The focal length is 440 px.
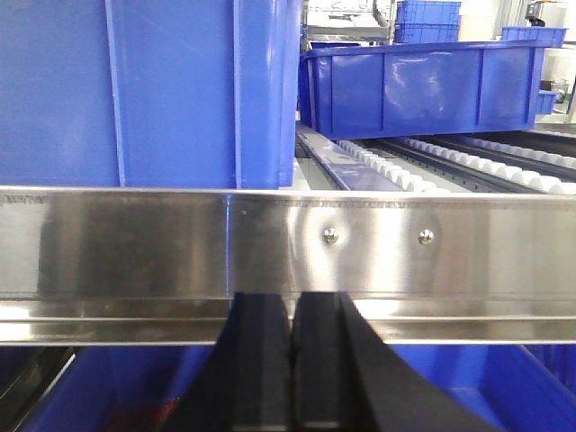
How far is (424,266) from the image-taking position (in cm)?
27.6

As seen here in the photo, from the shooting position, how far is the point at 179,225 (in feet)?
0.84

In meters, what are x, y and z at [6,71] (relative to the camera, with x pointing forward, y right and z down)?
(0.244, -0.153, -0.071)

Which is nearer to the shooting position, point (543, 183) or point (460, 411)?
point (460, 411)

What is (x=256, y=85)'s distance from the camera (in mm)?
259

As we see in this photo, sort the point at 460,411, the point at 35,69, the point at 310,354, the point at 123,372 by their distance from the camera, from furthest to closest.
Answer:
the point at 123,372
the point at 35,69
the point at 310,354
the point at 460,411

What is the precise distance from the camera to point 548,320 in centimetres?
29.1

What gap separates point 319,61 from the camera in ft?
2.62

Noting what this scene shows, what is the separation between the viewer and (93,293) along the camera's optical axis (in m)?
0.27

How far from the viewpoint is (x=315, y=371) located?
3.27 inches

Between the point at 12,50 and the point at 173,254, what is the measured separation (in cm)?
14.1

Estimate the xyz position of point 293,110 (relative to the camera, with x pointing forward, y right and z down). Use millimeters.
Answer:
(297, 4, -61)

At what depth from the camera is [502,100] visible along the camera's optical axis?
893 mm

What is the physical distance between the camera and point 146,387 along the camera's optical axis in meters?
0.85

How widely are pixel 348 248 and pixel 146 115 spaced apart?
14.3 cm

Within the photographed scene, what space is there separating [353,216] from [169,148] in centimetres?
11.7

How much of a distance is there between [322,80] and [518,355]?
60.1 centimetres

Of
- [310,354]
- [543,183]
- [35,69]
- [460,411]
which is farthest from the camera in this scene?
[543,183]

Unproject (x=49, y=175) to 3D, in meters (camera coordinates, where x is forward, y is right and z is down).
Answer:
(0.264, -0.141, -0.015)

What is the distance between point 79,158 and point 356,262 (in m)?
0.18

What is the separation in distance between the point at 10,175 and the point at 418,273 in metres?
0.25

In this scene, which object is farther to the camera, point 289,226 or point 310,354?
point 289,226

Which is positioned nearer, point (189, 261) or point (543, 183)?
point (189, 261)
